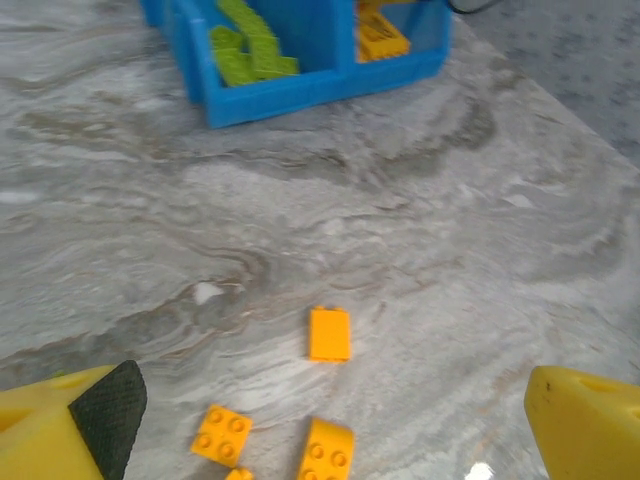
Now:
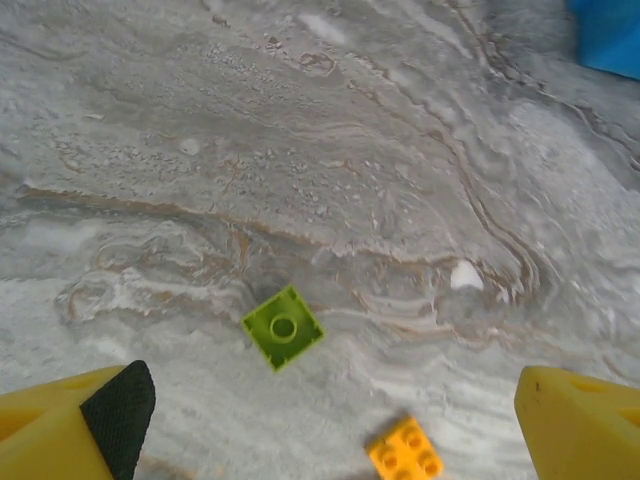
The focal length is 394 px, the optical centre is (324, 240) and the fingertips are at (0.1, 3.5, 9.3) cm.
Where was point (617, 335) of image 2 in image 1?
[332, 266]
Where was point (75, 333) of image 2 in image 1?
out of view
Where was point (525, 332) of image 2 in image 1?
[268, 301]
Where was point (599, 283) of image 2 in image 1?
[302, 243]
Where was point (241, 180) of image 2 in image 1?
out of view
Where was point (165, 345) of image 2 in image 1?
out of view
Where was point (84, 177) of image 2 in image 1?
out of view
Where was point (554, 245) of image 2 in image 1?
[258, 238]
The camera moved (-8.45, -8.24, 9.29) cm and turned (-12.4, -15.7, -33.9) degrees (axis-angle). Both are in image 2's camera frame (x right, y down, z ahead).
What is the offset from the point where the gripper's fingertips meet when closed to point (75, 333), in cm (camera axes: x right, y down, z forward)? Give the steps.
Match in image 1: out of view, so can't triangulate
Depth ≈ 19.7 cm
Right of the camera ≈ -12.6 cm
Down from the camera ≈ 4.7 cm
From the fingertips = (right, down, depth) − fingertips = (-12.6, 4.7, 19.7) − (0.1, 3.5, 9.3) = (-12.7, 1.2, 10.4) cm
Would the fingertips close on that exact spot? no
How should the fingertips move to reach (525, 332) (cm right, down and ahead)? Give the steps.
Match in image 1: (268, 301)
Lens distortion: small
With the camera's turn undone = (268, 301) rotated by (12.4, 15.7, 33.9) degrees = (371, 210)
Disparity in x = 371 − 525 = -154 px
Pixels from centre = 371 − 324 = 47 px
Depth = (focal length × move right − pixels from centre × move ahead) / disparity = (394 × (-8.45) − 47 × 9.29) / (-154) = (-3329.3 − 436.63) / (-154) = -3765.93 / (-154) = 24.5 cm
Right of the camera = (x − centre x) × depth / focal length = (525 − 324) × 24.5 / 394 = 12.5 cm
Down from the camera = (y − centre y) × depth / focal length = (332 − 240) × 24.5 / 394 = 5.7 cm
From the fingertips = (right, down, depth) − fingertips = (12.5, 5.7, 24.5) − (0.1, 3.5, 9.3) = (12.4, 2.2, 15.2) cm
Would the fingertips close on that exact spot? no
